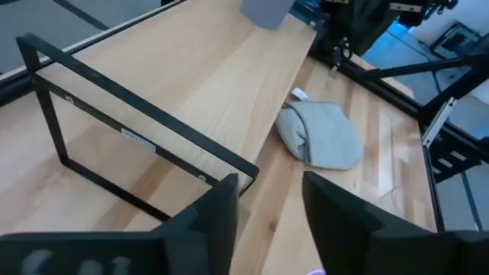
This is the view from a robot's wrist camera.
The distance separating the cloth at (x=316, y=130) from the fingertips is forty centimetres.
